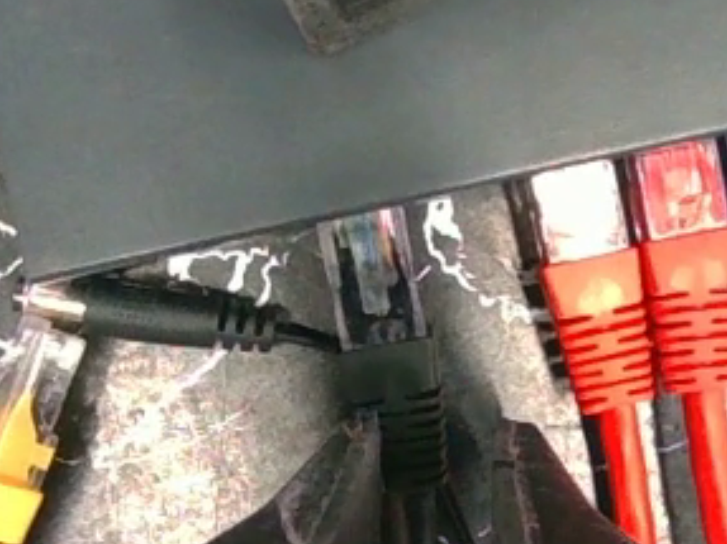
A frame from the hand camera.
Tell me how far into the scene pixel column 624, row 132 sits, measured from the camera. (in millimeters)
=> That's 136 mm.
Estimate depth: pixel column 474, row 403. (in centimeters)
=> That's 16.2 cm.
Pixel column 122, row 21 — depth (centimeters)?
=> Somewhere near 14.0 cm.
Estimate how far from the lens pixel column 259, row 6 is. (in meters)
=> It's about 0.139 m away.
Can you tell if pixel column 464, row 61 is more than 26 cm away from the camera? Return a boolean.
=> false
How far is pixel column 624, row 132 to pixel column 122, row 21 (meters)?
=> Straight line: 0.063 m.
